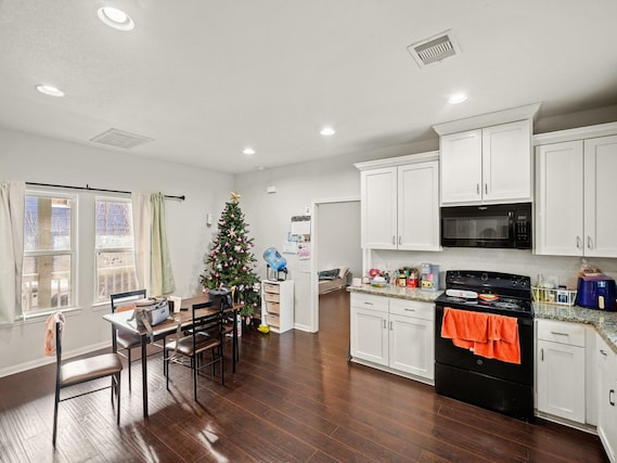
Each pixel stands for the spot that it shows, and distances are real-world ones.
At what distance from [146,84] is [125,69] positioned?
0.70ft

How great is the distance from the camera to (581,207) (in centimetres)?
274

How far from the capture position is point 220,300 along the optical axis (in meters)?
3.30

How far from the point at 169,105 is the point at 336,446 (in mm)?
3224

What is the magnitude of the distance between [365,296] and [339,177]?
1.88 metres

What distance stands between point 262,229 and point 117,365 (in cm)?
332

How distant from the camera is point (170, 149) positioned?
4.12m

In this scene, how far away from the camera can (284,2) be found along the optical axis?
1.53 meters

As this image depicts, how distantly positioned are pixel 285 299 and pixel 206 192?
2.45 meters

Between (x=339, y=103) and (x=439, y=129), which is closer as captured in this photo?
(x=339, y=103)

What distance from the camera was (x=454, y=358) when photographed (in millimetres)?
2918

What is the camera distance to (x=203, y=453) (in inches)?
84.6

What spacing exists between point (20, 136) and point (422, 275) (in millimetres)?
5090

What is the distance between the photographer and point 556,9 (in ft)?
5.34

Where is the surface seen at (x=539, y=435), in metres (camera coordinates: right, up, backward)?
(1.82, -1.61, -2.43)

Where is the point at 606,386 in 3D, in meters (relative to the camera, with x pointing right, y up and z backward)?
(2.05, -1.07, -2.15)

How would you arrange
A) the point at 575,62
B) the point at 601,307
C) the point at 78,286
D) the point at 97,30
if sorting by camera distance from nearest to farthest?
the point at 97,30 → the point at 575,62 → the point at 601,307 → the point at 78,286

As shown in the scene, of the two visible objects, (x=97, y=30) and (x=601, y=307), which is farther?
(x=601, y=307)

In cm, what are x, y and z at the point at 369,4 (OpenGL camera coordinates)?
(31, 118, -156)

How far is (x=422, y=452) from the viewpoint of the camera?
2.21 m

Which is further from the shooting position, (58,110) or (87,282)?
(87,282)

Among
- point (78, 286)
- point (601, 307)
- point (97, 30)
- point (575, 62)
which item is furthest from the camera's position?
point (78, 286)

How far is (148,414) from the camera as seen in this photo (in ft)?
8.39
